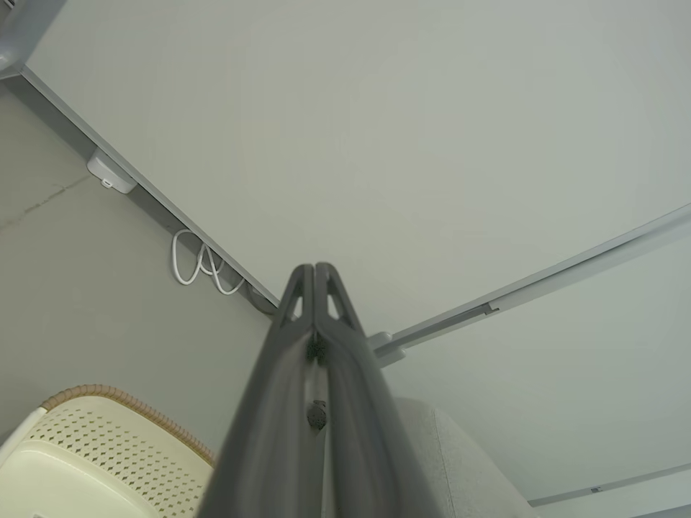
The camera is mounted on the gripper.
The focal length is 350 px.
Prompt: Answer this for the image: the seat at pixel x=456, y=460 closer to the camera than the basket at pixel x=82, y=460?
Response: No.

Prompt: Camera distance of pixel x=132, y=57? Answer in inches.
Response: 21.6 inches.

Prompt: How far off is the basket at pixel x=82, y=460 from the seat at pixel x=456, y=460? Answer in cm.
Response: 56.1 centimetres.

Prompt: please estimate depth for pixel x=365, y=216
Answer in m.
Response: 0.734 metres.

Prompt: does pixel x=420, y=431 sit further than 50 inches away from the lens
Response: No.

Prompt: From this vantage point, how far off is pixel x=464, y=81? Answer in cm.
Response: 58.0 centimetres.

